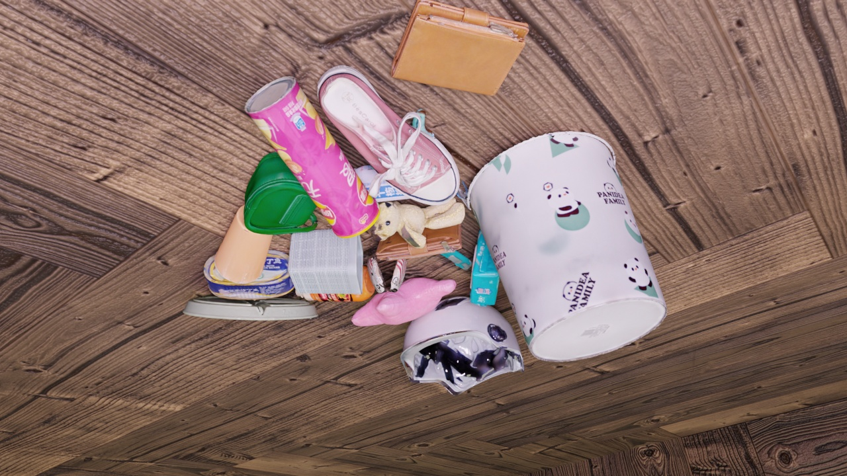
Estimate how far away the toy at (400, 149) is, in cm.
80.8
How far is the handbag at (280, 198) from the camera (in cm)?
86.0
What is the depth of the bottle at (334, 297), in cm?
109.9
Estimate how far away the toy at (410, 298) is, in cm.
113.8
